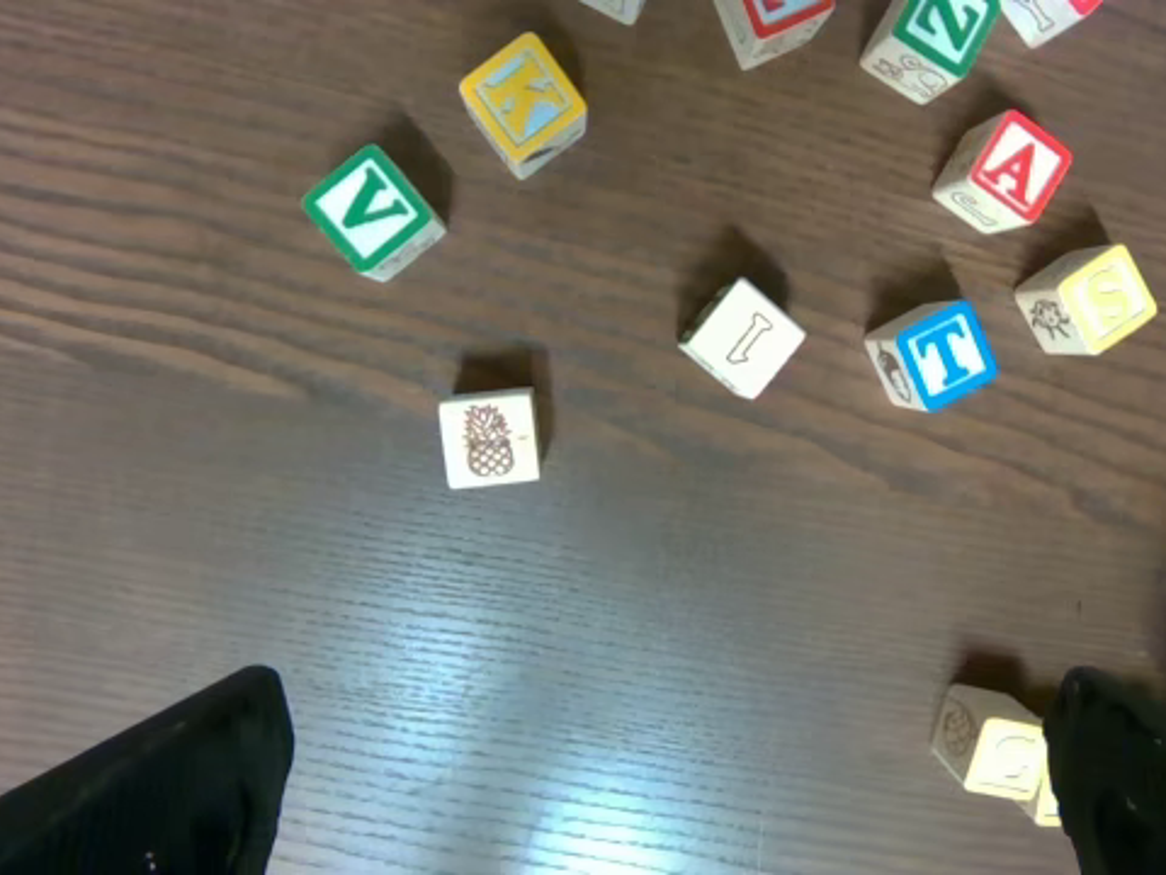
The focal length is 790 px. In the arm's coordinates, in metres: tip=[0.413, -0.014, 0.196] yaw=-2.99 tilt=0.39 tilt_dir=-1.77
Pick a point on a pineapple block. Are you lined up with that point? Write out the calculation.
Pineapple block: pixel (491, 416)
Where the gripper would land: (583, 479)
Gap right in the picture ≈ -0.032 m
Gap up in the picture ≈ 0.025 m
Picture right, in the arm's axes = (cos(yaw), sin(yaw)) = (cos(-2.99), sin(-2.99)) = (-0.989, -0.151)
Picture up, in the arm's axes = (-sin(yaw), cos(yaw)) = (0.151, -0.989)
Move = gap right * picture right + gap up * picture up = -0.032 * (-0.989, -0.151) + 0.025 * (0.151, -0.989) = (0.035, -0.020) m
Target = tip + move = (0.413, -0.014) + (0.035, -0.020) = (0.448, -0.034) m
Distance to move = sqrt(0.035^2 + (-0.020)^2) = 0.040 m
Lined up (within 0.02 m)? 0.040 >= 0.02, so no
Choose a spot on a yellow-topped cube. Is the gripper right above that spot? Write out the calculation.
Yellow-topped cube: pixel (523, 100)
Where the gripper would land: (583, 479)
Gap right in the picture ≈ -0.021 m
Gap up in the picture ≈ 0.126 m
Picture right, in the arm's axes = (cos(yaw), sin(yaw)) = (cos(-2.99), sin(-2.99)) = (-0.989, -0.151)
Picture up, in the arm's axes = (-sin(yaw), cos(yaw)) = (0.151, -0.989)
Move = gap right * picture right + gap up * picture up = -0.021 * (-0.989, -0.151) + 0.126 * (0.151, -0.989) = (0.040, -0.121) m
Target = tip + move = (0.413, -0.014) + (0.040, -0.121) = (0.453, -0.135) m
Distance to move = sqrt(0.040^2 + (-0.121)^2) = 0.127 m
Lined up (within 0.02 m)? 0.127 >= 0.02, so no
